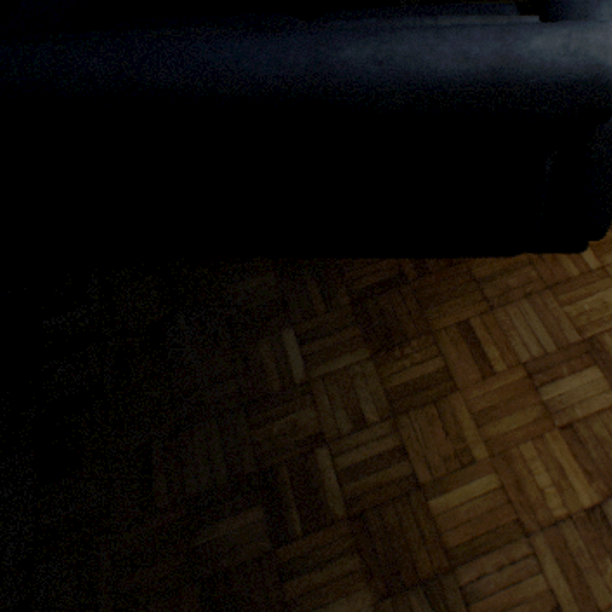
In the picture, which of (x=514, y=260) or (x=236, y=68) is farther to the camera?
(x=514, y=260)

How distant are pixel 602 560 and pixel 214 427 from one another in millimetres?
1349

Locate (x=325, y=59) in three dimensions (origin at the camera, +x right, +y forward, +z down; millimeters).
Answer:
(56, 1532, -708)

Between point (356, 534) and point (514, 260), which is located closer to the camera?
point (356, 534)

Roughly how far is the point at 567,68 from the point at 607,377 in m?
1.10

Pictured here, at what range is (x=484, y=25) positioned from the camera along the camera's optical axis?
1.46 meters

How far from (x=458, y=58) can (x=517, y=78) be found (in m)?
0.17

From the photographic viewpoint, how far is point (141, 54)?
5.60ft

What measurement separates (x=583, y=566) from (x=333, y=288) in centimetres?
130

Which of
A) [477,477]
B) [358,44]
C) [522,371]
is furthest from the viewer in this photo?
[522,371]

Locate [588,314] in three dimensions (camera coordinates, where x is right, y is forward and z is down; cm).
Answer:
(108, 200, 4)

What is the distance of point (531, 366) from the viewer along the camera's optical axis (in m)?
1.96

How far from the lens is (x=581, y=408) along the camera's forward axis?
72.7 inches

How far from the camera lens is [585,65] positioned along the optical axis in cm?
134

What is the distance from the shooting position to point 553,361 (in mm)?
1946

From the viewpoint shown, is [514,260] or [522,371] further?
[514,260]

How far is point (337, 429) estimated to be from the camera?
2.04 meters

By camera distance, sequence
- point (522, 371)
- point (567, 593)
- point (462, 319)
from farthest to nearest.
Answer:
point (462, 319)
point (522, 371)
point (567, 593)

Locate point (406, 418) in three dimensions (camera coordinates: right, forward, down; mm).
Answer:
(365, 1988, 391)

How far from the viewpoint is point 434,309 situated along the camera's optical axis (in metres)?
2.17

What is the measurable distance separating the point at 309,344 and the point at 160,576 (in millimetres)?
874

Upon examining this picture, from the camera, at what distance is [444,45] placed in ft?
4.73

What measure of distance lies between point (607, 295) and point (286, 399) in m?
1.29
